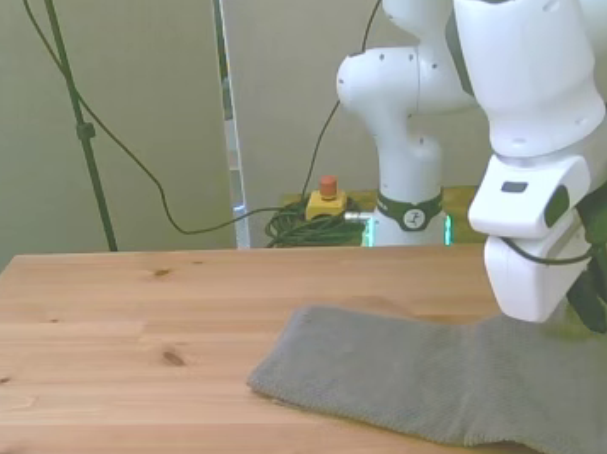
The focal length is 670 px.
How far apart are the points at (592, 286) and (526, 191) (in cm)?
14.7
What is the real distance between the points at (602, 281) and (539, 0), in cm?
26.9
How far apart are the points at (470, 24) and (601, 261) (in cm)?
25.2
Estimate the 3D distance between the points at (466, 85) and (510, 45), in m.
0.094
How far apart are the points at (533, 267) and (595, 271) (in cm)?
12.4
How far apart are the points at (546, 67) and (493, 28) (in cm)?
4.5
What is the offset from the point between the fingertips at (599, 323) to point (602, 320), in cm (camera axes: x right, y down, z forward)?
-0.6, -0.4, -2.0
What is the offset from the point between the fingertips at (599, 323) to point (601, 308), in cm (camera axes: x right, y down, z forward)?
-1.0, -1.5, -2.6
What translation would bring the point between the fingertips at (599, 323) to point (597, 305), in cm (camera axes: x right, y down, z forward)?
-1.5, -1.8, -3.1
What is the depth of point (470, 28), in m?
0.463
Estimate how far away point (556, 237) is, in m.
0.535
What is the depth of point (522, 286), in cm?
51.7
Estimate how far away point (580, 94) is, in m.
0.478
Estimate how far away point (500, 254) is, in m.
0.518
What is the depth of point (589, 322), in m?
0.629
